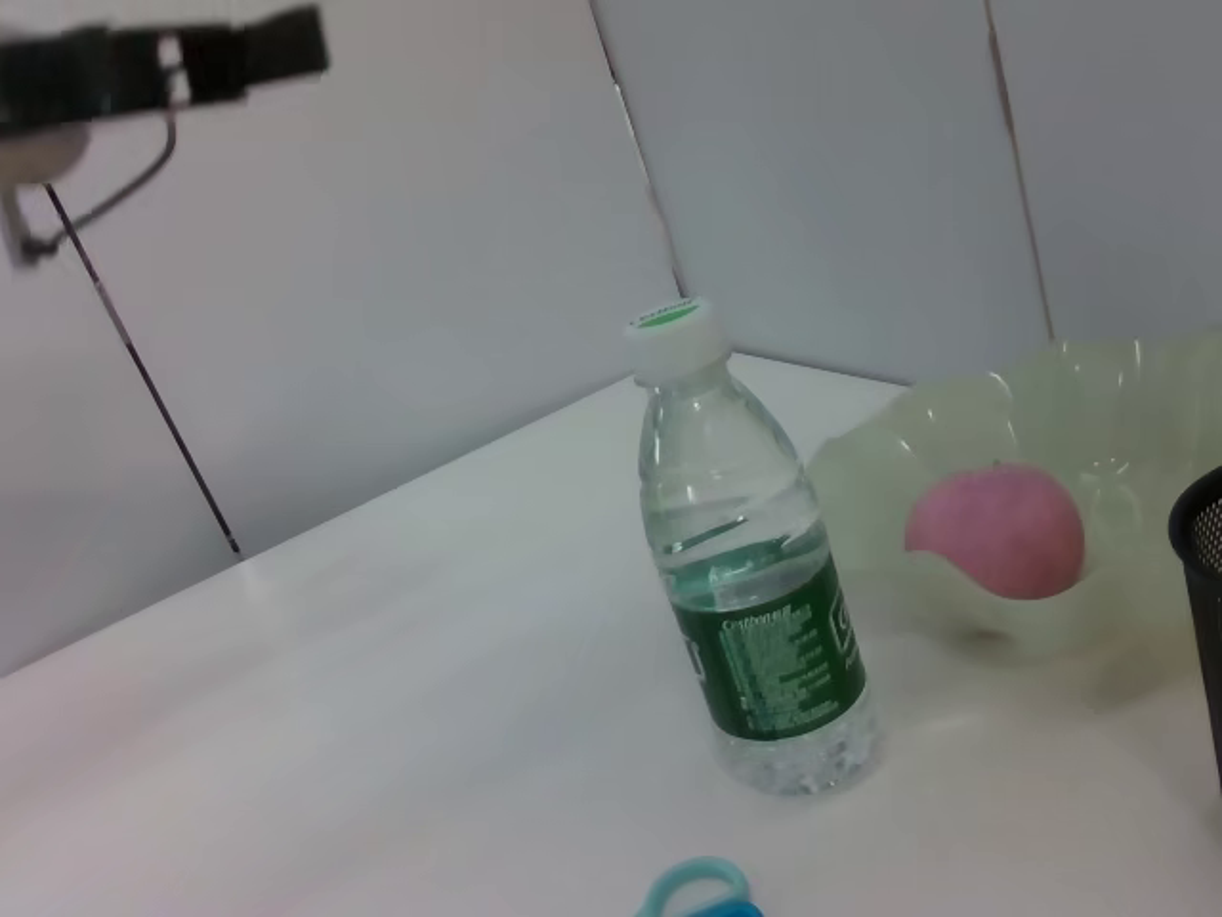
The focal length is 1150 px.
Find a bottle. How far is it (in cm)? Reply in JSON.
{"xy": [757, 572], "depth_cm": 38.1}
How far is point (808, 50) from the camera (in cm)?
68.3
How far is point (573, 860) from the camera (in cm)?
42.6
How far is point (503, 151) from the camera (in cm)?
87.7
